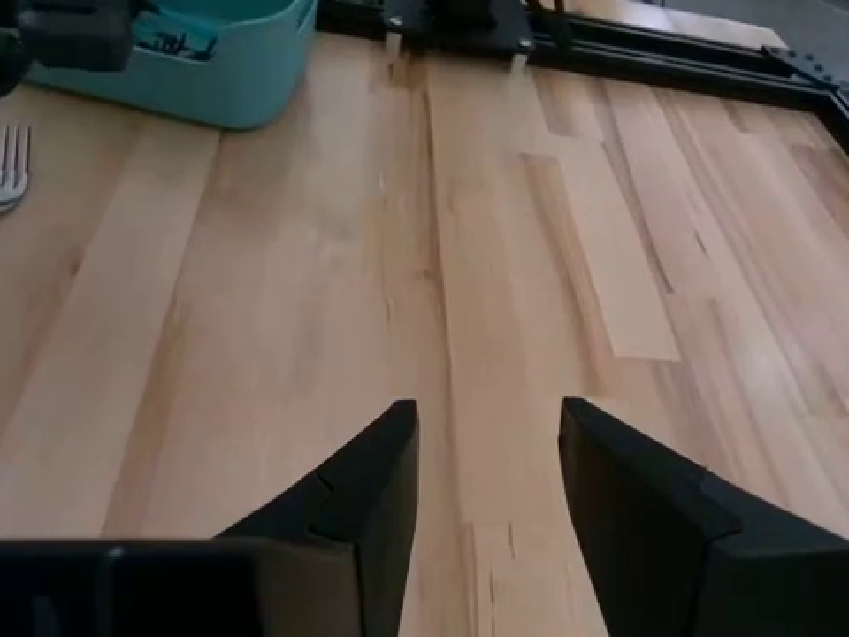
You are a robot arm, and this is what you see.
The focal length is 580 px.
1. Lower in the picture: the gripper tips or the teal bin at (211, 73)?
the gripper tips
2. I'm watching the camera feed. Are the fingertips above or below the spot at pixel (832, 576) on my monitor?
above
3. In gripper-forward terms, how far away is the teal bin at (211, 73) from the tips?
25.5cm
